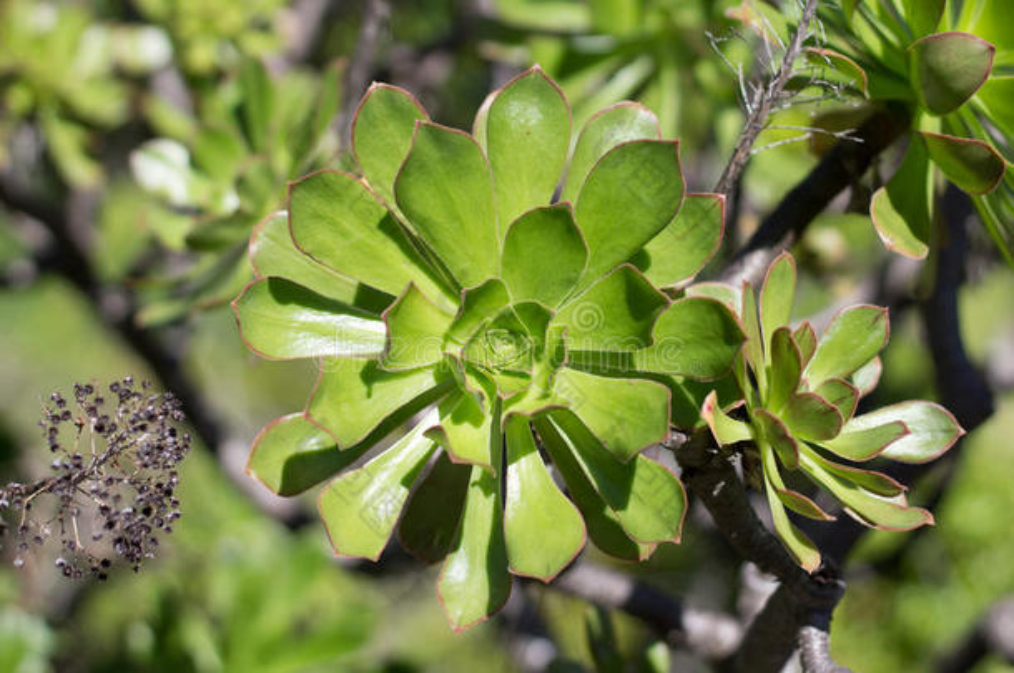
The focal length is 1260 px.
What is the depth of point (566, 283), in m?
0.425
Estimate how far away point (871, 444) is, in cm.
41.5
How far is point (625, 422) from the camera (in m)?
0.398
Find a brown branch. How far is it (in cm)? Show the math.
Pixel: (817, 191)
Edges: (727, 281), (903, 105)
Size in the image = sqrt((903 - 727)^2 + (281 - 105)^2) = 249 px
Physical size: about 9.1 cm
Depth = focal length * physical size / size in the image = 1260 * 9.1 / 249 = 46.0 cm
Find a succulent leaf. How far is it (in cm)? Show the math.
Pixel: (526, 143)
Edges: (504, 233), (537, 67)
Size in the image = sqrt((537 - 504)^2 + (233 - 67)^2) = 169 px
Physical size: about 5.7 cm
Depth = focal length * physical size / size in the image = 1260 * 5.7 / 169 = 42.5 cm
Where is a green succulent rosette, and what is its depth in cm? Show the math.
Pixel: (489, 338)
Edges: (454, 627), (544, 78)
Size in the image = sqrt((544 - 454)^2 + (627 - 78)^2) = 556 px
Physical size: about 18.7 cm
Depth = focal length * physical size / size in the image = 1260 * 18.7 / 556 = 42.4 cm
